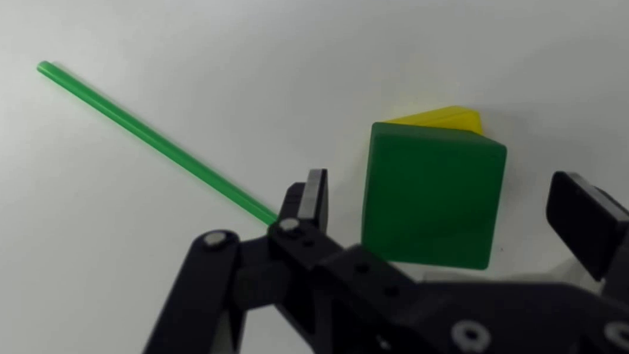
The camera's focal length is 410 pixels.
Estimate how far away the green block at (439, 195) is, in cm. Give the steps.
Physical size ≈ 5.9 cm
Opposite edges: (365, 188), (497, 202)
Size in pixels = sqrt((497 - 365)^2 + (202 - 188)^2) = 133 px
Distance from the camera = focal length * physical size / size in pixels = 410 * 5.9 / 133 = 18.2 cm
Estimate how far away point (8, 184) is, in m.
0.260
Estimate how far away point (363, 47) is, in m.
0.243
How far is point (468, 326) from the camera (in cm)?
7.1
